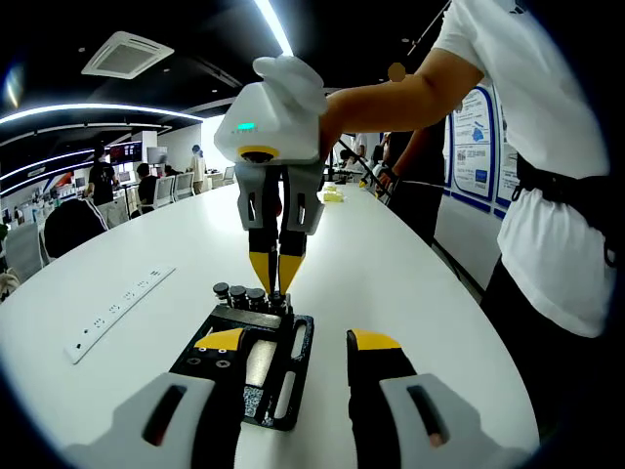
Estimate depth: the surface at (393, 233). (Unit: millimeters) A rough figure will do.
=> Approximately 565 millimetres.
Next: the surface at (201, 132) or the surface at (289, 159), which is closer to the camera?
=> The surface at (289, 159).
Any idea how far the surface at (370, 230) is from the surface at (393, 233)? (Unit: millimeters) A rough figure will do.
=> Approximately 69 millimetres.
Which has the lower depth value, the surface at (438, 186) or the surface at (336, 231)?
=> The surface at (336, 231).
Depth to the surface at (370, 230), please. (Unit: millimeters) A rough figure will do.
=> Approximately 586 millimetres.
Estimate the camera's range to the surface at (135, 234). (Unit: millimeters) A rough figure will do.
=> Approximately 543 millimetres.
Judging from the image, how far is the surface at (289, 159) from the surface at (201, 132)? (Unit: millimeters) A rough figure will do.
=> Approximately 7012 millimetres.
